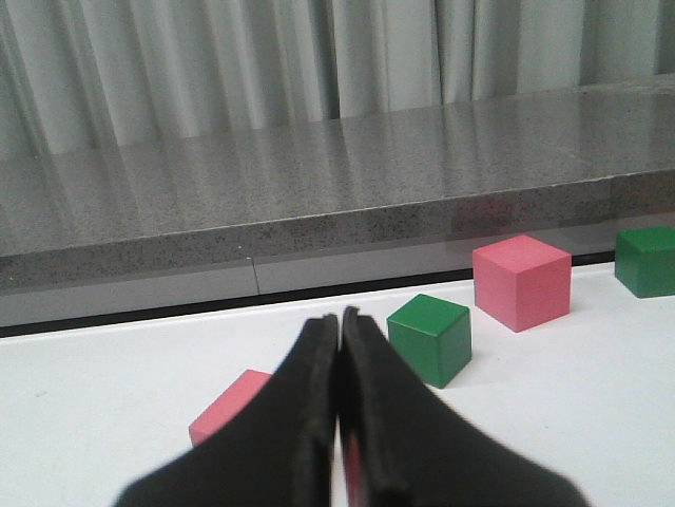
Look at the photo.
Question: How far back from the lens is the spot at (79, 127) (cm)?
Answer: Estimated at 111.3 cm.

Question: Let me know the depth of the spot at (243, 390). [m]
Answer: Estimated at 0.334 m.

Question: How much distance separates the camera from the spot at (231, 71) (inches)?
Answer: Roughly 42.6 in from the viewpoint.

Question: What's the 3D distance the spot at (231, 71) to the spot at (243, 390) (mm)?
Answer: approx 880 mm

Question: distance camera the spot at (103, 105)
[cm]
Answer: Close to 109.6 cm.

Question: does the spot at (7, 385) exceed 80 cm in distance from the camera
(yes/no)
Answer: no

